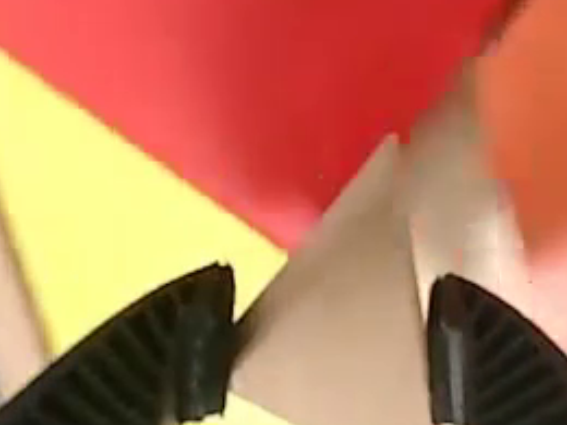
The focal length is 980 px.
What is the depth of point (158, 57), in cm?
13.8
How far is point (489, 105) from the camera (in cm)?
12.7
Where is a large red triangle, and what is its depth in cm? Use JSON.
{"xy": [258, 44], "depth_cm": 13.3}
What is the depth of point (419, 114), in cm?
13.0
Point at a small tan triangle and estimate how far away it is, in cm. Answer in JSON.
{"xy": [354, 253], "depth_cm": 11.7}
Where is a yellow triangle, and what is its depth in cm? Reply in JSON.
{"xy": [101, 221], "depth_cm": 15.5}
